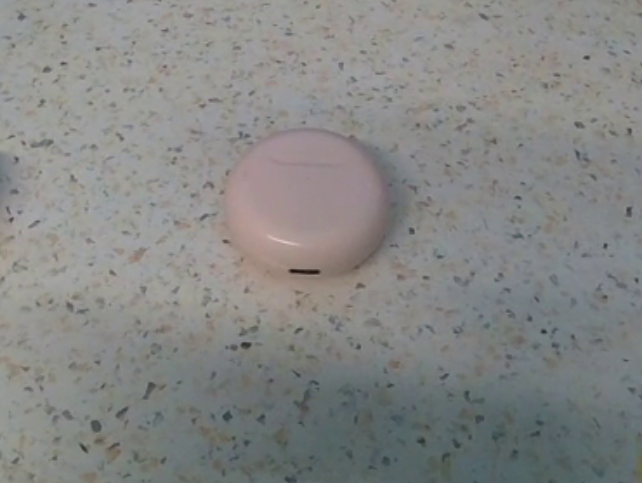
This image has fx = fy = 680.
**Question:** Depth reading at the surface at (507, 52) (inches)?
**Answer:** 10.5 inches

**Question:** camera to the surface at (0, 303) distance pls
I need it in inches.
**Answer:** 7.5 inches

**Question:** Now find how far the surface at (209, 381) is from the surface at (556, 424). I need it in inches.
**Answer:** 3.6 inches

